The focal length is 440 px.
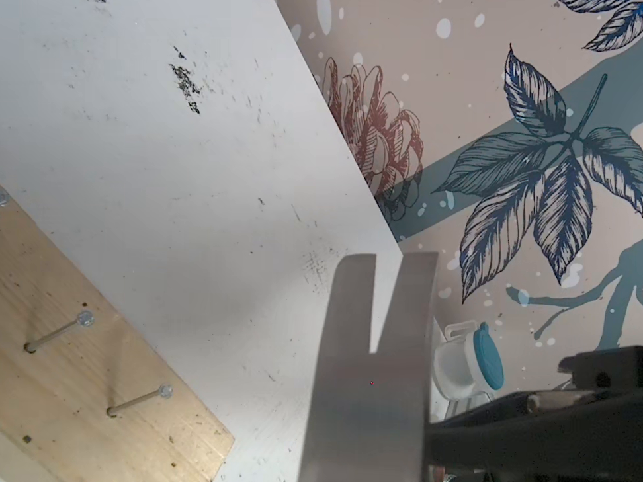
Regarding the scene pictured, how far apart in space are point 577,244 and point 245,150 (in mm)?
497

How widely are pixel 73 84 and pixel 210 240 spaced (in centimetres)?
14.3

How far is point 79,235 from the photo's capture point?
1.045 feet

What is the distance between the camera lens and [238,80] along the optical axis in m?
0.544

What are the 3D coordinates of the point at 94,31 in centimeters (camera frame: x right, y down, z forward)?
(-18.1, -15.7, 40.5)

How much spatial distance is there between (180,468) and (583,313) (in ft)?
2.119

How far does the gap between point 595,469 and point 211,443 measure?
23.3 cm

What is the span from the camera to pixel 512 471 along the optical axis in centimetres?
10.0

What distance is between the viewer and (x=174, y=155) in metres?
0.418

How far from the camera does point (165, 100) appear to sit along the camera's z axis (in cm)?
43.6

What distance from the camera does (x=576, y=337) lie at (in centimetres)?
68.1

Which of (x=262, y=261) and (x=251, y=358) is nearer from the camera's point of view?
(x=251, y=358)

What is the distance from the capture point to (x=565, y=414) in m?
0.101

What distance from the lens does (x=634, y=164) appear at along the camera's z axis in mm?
573

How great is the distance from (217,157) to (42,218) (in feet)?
0.603

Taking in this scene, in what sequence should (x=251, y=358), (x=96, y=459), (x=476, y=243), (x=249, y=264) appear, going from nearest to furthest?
(x=96, y=459), (x=251, y=358), (x=249, y=264), (x=476, y=243)

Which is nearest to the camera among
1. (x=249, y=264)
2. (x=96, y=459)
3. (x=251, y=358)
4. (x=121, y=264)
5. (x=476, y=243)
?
(x=96, y=459)

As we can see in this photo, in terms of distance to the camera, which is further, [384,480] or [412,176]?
[412,176]

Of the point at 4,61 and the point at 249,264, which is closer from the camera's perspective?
the point at 4,61

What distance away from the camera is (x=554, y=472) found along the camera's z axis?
0.099m

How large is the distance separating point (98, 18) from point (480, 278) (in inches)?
23.67

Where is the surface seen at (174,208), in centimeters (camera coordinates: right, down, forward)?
(-11.8, -2.3, 39.1)

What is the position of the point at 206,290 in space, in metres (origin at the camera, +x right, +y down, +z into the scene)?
(-0.092, 0.040, 0.379)
